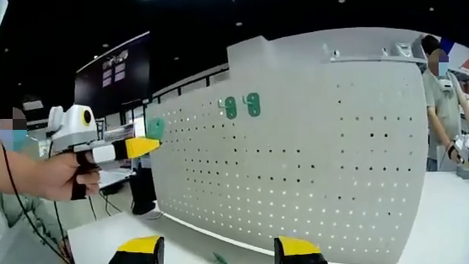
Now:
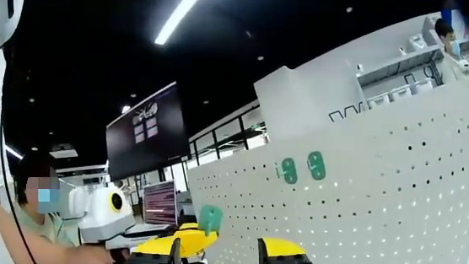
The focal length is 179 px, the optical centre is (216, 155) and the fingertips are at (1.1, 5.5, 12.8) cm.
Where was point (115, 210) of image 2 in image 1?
[85, 123]
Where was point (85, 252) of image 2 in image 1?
[55, 160]
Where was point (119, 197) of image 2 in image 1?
[89, 114]
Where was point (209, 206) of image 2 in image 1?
[156, 120]
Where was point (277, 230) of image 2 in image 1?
[217, 162]
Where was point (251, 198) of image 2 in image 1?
[197, 131]
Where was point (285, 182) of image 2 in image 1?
[226, 117]
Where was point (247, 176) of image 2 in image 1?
[196, 112]
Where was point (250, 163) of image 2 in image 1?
[199, 101]
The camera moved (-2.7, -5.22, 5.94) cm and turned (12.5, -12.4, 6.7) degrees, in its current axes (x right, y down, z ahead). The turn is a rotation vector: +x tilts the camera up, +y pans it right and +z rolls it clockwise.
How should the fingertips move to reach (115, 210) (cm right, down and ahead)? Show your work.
In image 1: (85, 123)
Lens distortion: too large to triangulate
Estimated depth ≈ 20.2 cm
Right of the camera ≈ -13.3 cm
Down from the camera ≈ 7.3 cm
Offset = (right, down, depth) - fingertips = (-13.3, 7.3, 20.2) - (1.1, 5.5, 12.8) = (-14.4, 1.8, 7.4) cm
Is that point where the fingertips would close? no
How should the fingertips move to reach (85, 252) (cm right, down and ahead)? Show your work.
In image 1: (55, 160)
Lens distortion: too large to triangulate
Estimated depth ≈ 16.2 cm
Right of the camera ≈ -17.2 cm
Down from the camera ≈ 12.8 cm
Offset = (right, down, depth) - fingertips = (-17.2, 12.8, 16.2) - (1.1, 5.5, 12.8) = (-18.3, 7.3, 3.4) cm
Is that point where the fingertips would close? no
